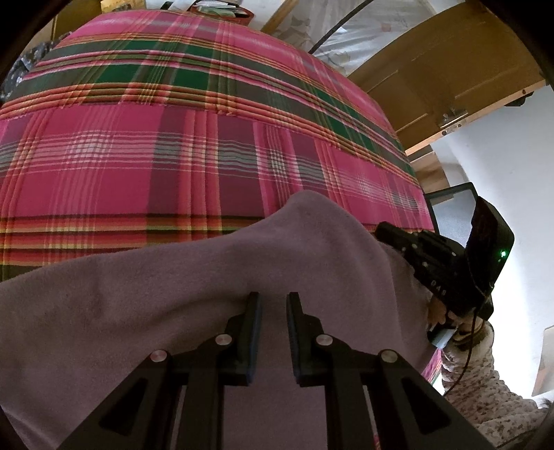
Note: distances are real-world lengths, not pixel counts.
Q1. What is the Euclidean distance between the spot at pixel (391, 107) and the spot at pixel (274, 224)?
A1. 126.9 cm

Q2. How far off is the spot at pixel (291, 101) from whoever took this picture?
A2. 21.9 cm

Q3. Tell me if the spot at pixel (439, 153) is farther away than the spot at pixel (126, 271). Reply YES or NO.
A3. YES

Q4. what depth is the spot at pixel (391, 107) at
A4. 89.3 cm

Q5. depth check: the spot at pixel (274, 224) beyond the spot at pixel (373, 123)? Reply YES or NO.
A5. NO

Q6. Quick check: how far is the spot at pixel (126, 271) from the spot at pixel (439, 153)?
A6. 142.7 cm

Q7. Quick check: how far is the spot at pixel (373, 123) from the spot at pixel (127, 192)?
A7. 46.0 cm

